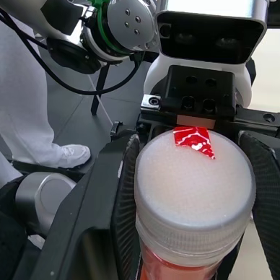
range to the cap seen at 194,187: 8cm
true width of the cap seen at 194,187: 3cm
